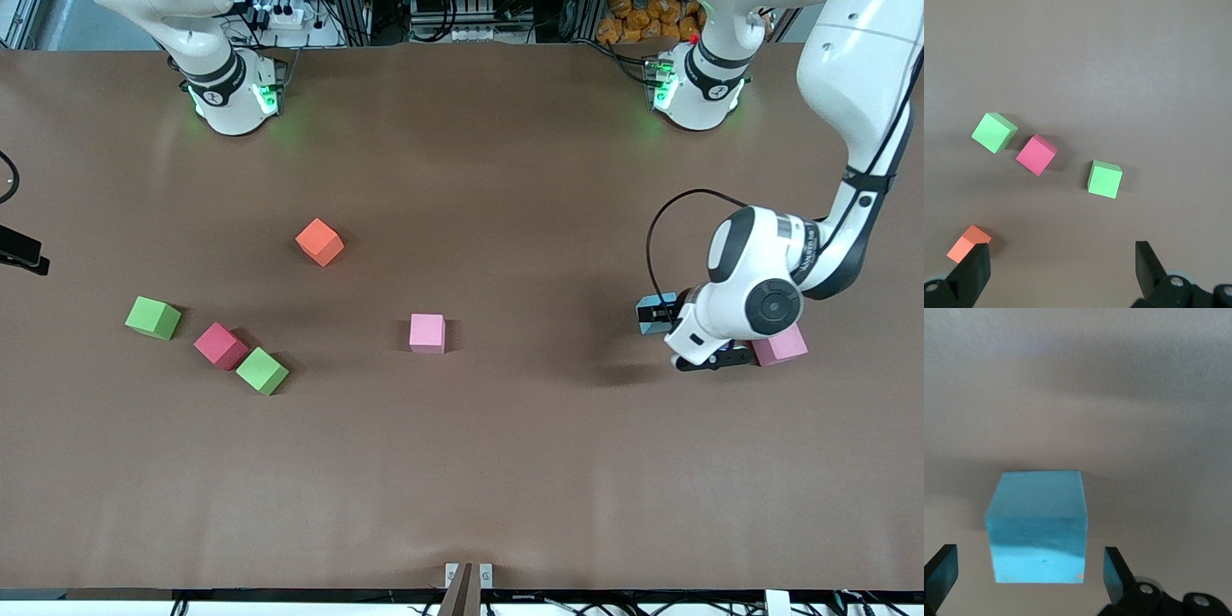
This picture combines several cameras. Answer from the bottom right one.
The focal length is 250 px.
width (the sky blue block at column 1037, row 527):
2.4 inches
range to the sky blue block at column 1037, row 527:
6.0 inches
